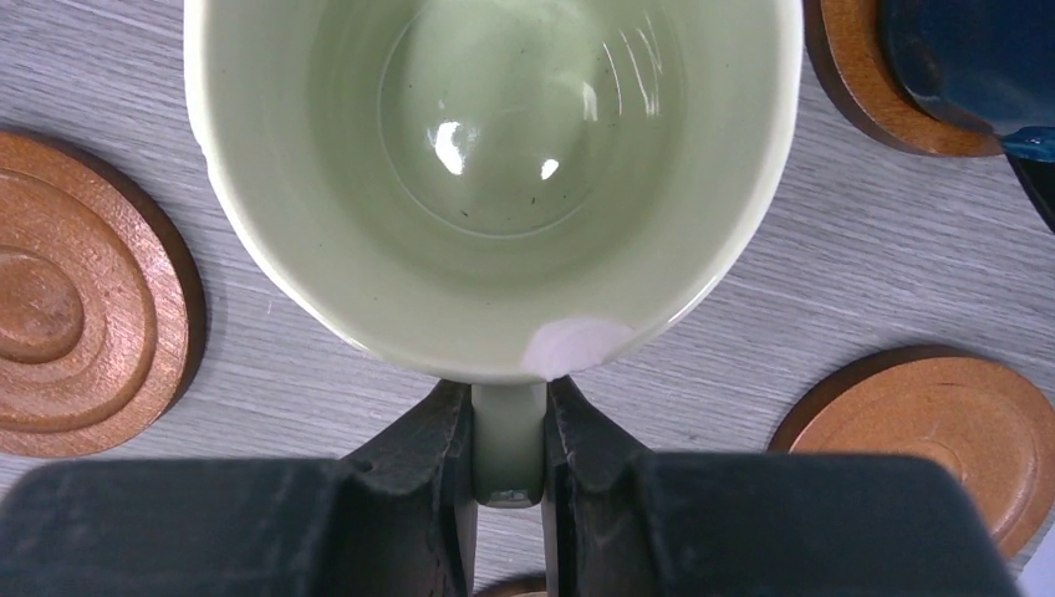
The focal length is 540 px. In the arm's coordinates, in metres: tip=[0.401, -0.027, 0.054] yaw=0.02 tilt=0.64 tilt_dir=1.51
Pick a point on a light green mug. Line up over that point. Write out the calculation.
Light green mug: pixel (498, 163)
Going straight down, the gripper lands at: (510, 370)
Offset right in the picture ≈ -0.002 m
Offset up in the picture ≈ 0.056 m
Picture right, in the arm's axes = (cos(yaw), sin(yaw)) = (cos(0.02), sin(0.02)) = (1.000, 0.020)
Picture up, in the arm's axes = (-sin(yaw), cos(yaw)) = (-0.020, 1.000)
Move = offset right · picture right + offset up · picture up = -0.002 · (1.000, 0.020) + 0.056 · (-0.020, 1.000) = (-0.003, 0.056) m
Target = tip + move = (0.401, -0.027) + (-0.003, 0.056) = (0.398, 0.029) m
Distance to move = √((-0.003)² + 0.056²) = 0.056 m
Lined up before the move (within 0.02 m)? 0.056 ≥ 0.02, so no
